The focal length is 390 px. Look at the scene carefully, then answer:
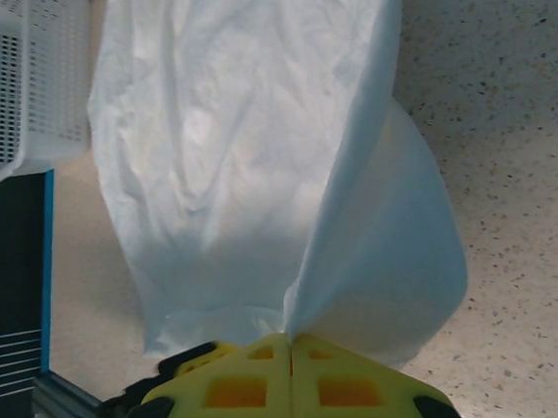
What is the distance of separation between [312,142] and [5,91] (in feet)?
2.298

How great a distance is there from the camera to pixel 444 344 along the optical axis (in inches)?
9.66

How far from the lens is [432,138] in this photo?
25.7 cm

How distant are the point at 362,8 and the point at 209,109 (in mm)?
194

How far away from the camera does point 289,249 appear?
335 millimetres

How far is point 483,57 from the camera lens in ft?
0.778

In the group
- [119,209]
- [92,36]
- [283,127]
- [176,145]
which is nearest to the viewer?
[283,127]

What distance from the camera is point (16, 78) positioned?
748 millimetres

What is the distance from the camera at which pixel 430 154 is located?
0.255 m

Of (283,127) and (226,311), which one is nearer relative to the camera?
(283,127)

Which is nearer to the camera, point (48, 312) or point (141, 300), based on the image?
point (141, 300)

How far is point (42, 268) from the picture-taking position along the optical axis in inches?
31.25

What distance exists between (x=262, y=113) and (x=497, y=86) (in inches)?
7.92

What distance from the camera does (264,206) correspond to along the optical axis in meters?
0.359

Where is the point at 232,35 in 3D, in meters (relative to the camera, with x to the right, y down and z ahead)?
(-0.048, -0.180, 0.401)

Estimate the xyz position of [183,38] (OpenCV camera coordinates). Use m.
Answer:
(-0.114, -0.204, 0.464)

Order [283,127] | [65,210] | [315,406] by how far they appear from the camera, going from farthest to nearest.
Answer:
[65,210] > [283,127] > [315,406]

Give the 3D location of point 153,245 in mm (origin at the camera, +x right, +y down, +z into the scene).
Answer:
(-156, 46, 487)

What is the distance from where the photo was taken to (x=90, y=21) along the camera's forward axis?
2.143 ft

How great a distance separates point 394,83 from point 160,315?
36.1 centimetres

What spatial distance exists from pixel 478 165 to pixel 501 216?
3.5cm

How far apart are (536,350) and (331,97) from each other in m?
0.222

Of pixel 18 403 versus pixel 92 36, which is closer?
pixel 92 36
